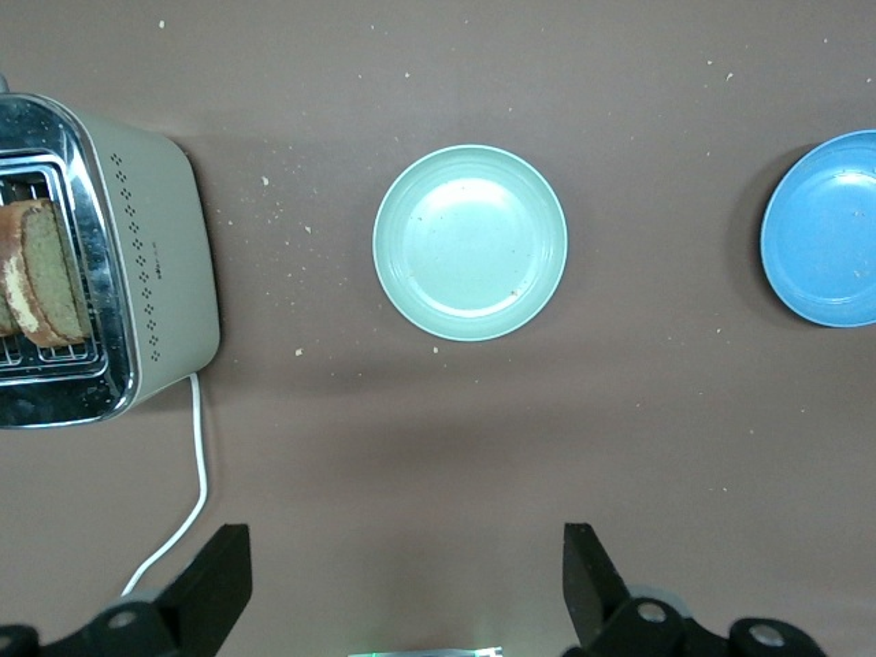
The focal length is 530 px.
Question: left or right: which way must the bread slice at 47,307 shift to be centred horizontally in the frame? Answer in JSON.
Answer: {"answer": "right"}

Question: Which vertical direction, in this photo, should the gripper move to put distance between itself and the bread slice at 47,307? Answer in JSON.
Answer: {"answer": "down"}

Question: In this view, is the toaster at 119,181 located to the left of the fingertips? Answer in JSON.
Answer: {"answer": true}

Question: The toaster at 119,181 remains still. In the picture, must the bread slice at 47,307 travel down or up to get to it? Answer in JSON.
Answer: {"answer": "up"}

